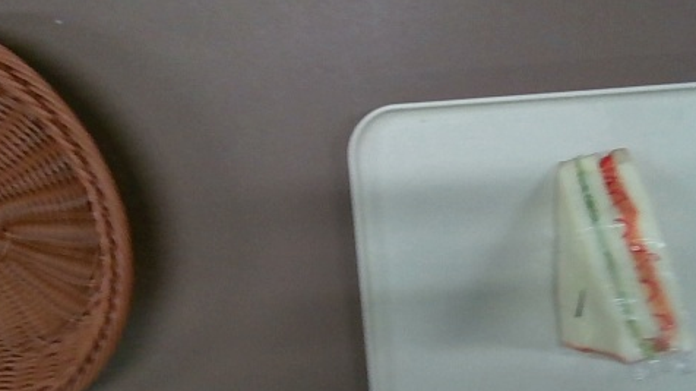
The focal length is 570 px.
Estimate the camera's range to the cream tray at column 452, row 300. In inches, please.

17.0 in.

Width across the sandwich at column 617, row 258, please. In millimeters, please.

78 mm.

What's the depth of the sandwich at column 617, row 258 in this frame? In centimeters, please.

35.3 cm.

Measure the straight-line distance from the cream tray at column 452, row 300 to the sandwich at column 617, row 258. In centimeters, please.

12.6 cm.

